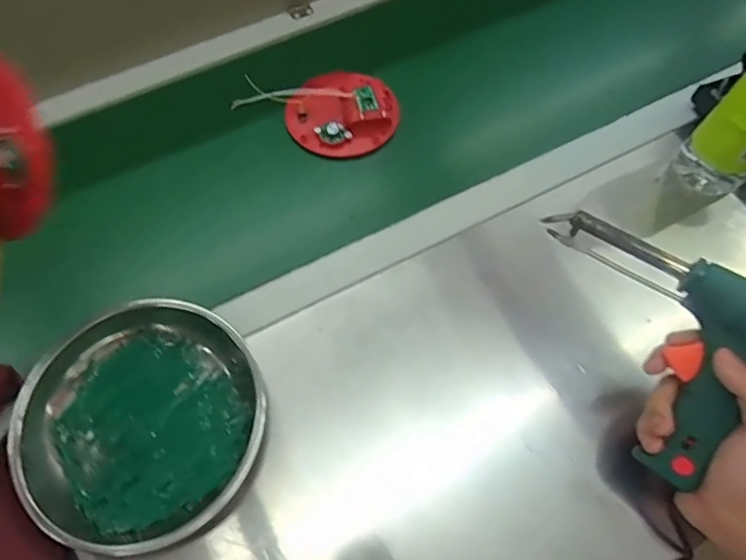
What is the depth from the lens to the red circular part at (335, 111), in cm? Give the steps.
Opposite edges: (284, 114), (399, 114)
Real span across the view ~ 12.6 cm
Span in the image = 399 - 284 = 115 px
Focal length ~ 530 px
Depth = focal length * real span / span in the image = 530 * 12.6 / 115 = 58.1 cm
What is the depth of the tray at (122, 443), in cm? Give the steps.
Opposite edges: (8, 426), (265, 426)
Real span across the view ~ 20.3 cm
Span in the image = 265 - 8 = 257 px
Depth = focal length * real span / span in the image = 530 * 20.3 / 257 = 41.9 cm
